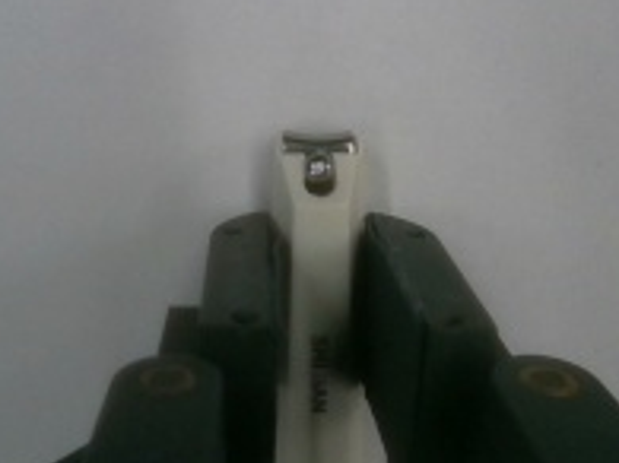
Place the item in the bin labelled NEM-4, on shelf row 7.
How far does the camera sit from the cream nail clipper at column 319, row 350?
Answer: 88 millimetres
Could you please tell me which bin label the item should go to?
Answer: Bin NEM-4
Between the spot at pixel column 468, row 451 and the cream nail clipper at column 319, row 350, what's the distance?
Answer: 23 millimetres
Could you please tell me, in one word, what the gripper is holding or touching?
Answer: Clipper
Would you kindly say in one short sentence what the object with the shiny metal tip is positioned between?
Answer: It is between the two dark gripper fingers.
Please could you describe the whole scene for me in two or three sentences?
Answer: A cream nail clipper with a shiny metal cutting end sits between two dark gripper fingers. Dark lettering runs along its body. The background is a plain, light grey surface.
